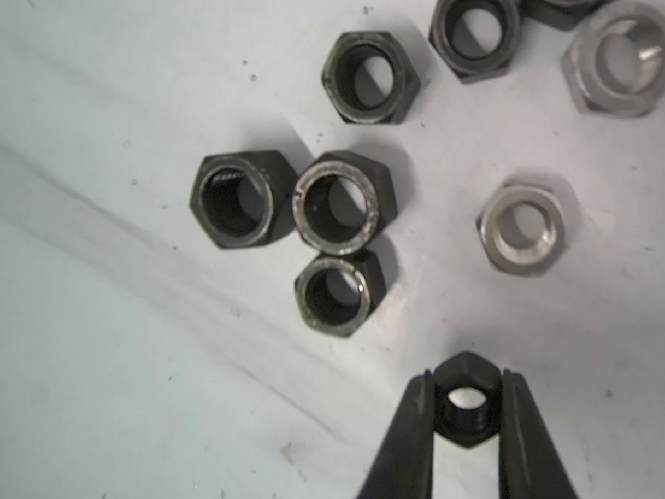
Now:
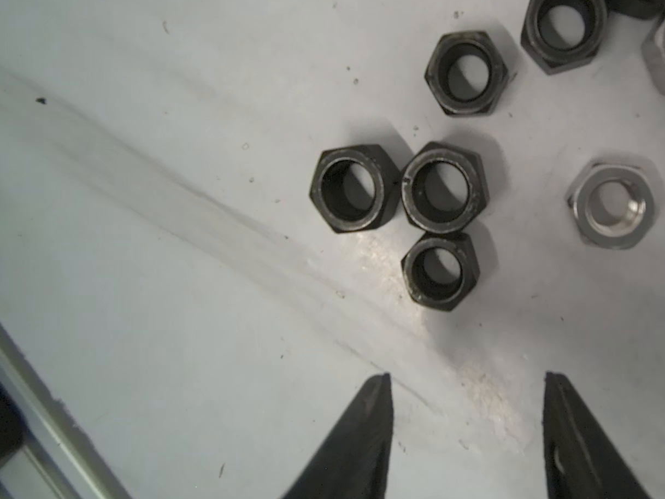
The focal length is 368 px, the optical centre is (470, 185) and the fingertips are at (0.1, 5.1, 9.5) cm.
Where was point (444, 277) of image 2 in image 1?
[348, 297]
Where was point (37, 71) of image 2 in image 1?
out of view
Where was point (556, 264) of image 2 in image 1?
[468, 287]
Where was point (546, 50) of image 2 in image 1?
[453, 58]
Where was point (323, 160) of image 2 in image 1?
[204, 167]
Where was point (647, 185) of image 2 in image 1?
[559, 211]
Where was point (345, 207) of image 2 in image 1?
[236, 219]
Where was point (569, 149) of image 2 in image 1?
[483, 165]
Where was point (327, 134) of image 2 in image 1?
[220, 135]
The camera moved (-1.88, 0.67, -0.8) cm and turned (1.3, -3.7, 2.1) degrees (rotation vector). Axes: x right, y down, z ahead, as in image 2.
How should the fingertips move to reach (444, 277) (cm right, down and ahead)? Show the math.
In image 1: (348, 297)
Lens distortion: small
Corrected for the turn = (348, 297) rotated by (-1.3, 3.7, -2.1) degrees = (377, 308)
Parallax in x = 377 − 444 = -67 px
Pixels from centre = 377 − 470 = -93 px
Depth = (focal length × move right − pixels from centre × move ahead) / parallax = (368 × (-1.88) − (-93) × (-0.8)) / (-67) = (-691.84 − 74.4) / (-67) = -766.24 / (-67) = 11.4 cm
Right of the camera ≈ -0.8 cm
Down from the camera ≈ 2.6 cm
From the fingertips = (right, down, depth) − fingertips = (-0.8, 2.6, 11.4) − (0.1, 5.1, 9.5) = (-0.9, -2.5, 1.9) cm
Would closing now pinch that exact spot? no
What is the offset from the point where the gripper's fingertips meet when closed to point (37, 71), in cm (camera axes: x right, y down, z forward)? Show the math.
In image 1: out of view, so can't triangulate
Depth ≈ 12.7 cm
Right of the camera ≈ -15.0 cm
Down from the camera ≈ -3.7 cm
From the fingertips = (right, down, depth) − fingertips = (-15.0, -3.7, 12.7) − (0.1, 5.1, 9.5) = (-15.1, -8.8, 3.2) cm
Would closing now pinch that exact spot? no
